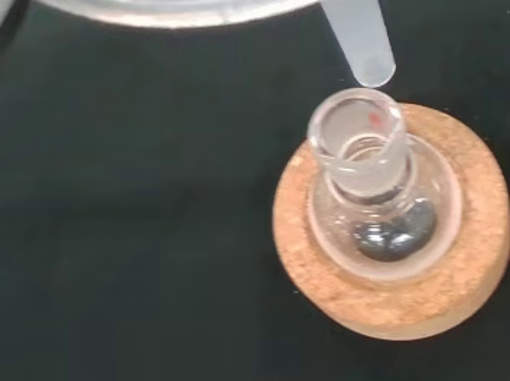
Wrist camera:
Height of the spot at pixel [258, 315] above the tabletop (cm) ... 0.0
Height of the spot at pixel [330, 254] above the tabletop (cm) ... 3.4
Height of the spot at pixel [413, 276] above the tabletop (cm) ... 3.0
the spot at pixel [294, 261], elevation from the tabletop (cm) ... 2.9
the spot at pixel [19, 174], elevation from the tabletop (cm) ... 0.0
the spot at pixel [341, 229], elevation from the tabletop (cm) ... 4.3
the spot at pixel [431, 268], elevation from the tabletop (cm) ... 3.0
